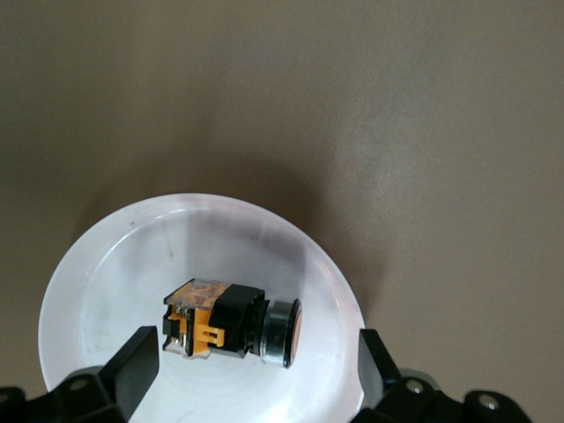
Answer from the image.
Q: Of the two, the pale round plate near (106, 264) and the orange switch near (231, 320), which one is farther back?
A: The pale round plate is further.
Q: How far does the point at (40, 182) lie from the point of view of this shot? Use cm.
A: Roughly 19.9 centimetres from the viewpoint.
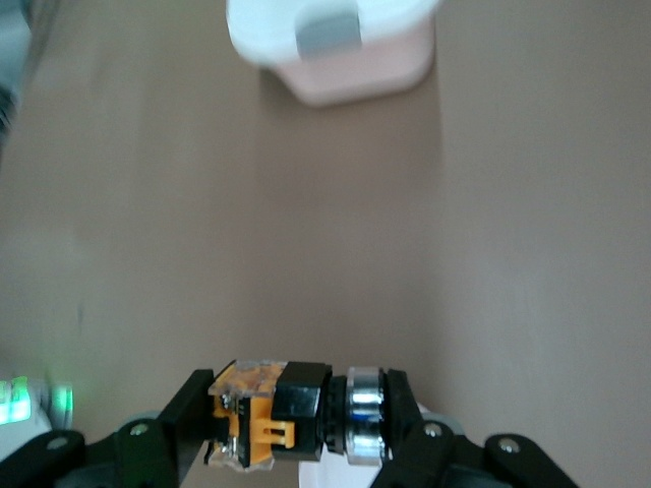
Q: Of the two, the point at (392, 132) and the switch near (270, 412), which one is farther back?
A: The point at (392, 132) is further.
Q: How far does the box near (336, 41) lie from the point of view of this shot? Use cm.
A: Roughly 41.5 centimetres from the viewpoint.
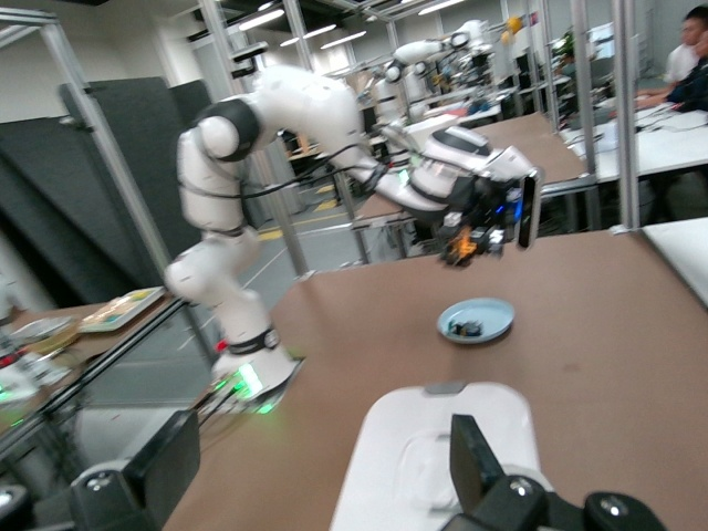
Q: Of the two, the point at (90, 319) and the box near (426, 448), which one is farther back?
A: The point at (90, 319) is further.
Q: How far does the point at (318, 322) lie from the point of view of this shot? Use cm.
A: Roughly 134.6 centimetres from the viewpoint.
